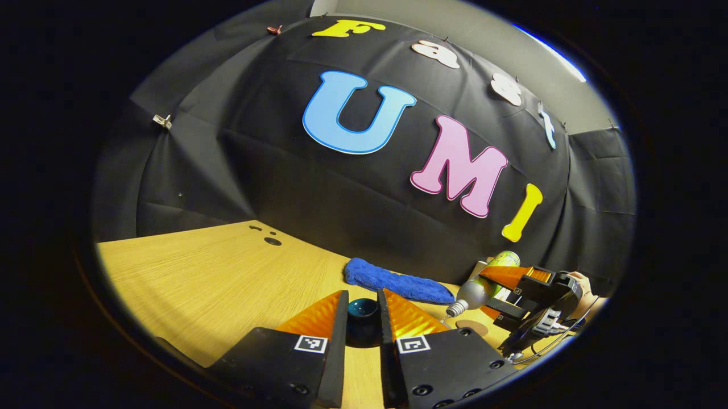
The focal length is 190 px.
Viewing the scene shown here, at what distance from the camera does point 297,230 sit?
0.600 metres

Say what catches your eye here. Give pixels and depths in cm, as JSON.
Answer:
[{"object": "lid", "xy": [363, 309], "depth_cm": 11.3}]

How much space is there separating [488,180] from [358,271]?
59.3 cm

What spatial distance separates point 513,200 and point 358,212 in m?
0.658

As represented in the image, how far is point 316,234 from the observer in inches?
23.70

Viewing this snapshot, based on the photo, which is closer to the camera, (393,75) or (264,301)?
(264,301)

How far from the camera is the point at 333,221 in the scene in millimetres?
588

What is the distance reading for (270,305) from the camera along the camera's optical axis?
0.215 m

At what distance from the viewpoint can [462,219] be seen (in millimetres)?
590

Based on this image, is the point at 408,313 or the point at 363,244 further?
the point at 363,244

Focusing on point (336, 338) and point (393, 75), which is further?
point (393, 75)

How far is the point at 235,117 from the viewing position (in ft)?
1.440

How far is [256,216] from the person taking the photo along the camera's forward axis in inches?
22.96

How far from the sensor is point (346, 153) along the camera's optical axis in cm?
52.7

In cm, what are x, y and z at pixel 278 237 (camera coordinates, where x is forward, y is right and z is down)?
(54.8, -27.6, 9.7)

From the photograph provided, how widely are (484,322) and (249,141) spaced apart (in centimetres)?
95.8

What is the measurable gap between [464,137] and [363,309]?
2.256ft

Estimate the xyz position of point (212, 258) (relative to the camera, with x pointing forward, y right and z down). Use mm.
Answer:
(248, -284, 101)
